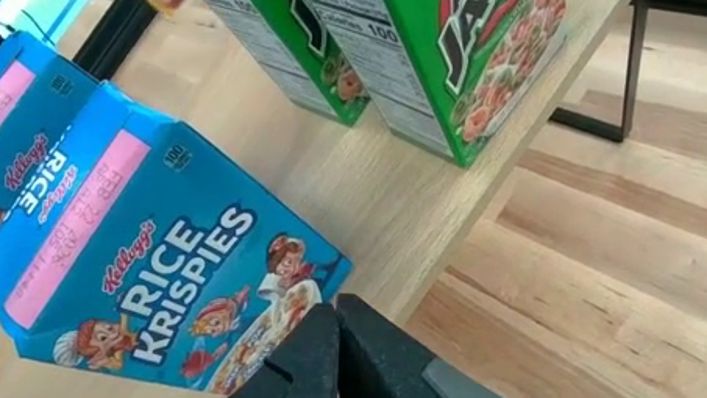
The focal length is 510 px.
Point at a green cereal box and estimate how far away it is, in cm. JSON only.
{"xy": [440, 16], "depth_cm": 14.9}
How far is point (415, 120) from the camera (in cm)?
20.0
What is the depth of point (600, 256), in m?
0.309
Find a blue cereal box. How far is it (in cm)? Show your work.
Location: (149, 272)
Edges: (75, 367), (236, 166)
Size in the image = √((236 − 75)² + (367 − 166)²) = 258 px
Real size ≈ 7.1 cm
Depth = focal length × real size / size in the image = 510 × 7.1 / 258 = 14.0 cm
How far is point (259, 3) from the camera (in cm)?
18.4
